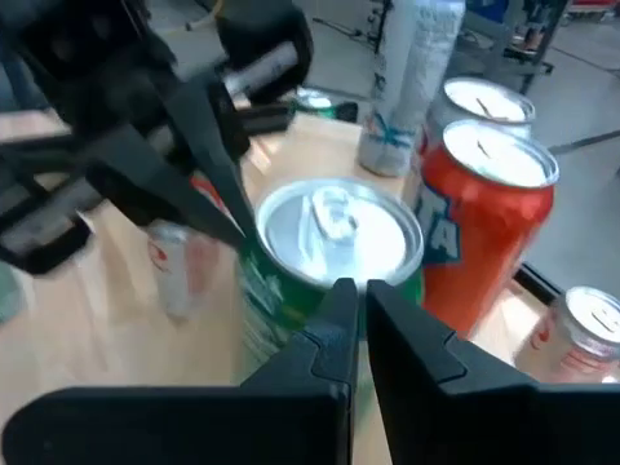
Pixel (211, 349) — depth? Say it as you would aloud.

Sixteen inches

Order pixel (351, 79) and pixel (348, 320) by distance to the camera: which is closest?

Pixel (348, 320)

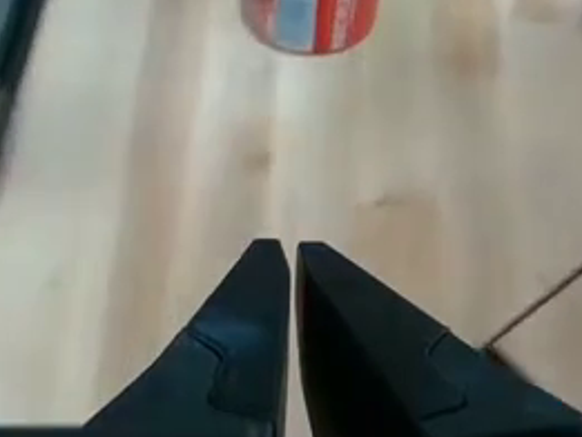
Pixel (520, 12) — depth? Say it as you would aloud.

Eighteen inches

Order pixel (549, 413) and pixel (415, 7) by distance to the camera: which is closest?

Pixel (549, 413)

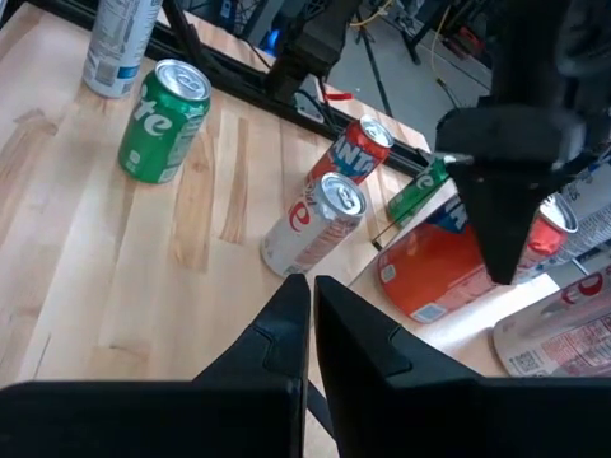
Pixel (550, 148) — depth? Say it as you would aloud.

Seven inches

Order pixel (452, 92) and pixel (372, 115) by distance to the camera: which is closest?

Pixel (372, 115)

